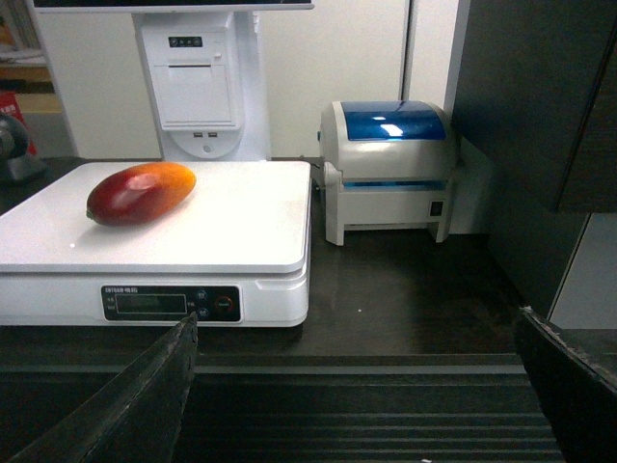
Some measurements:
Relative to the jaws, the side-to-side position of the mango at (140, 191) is 19.0 centimeters left.
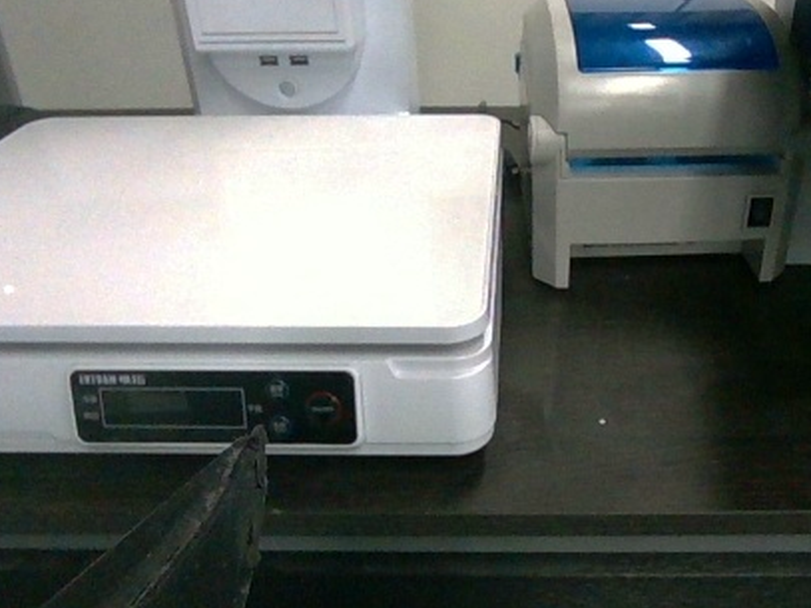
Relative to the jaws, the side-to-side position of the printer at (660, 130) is 7.7 centimeters right.
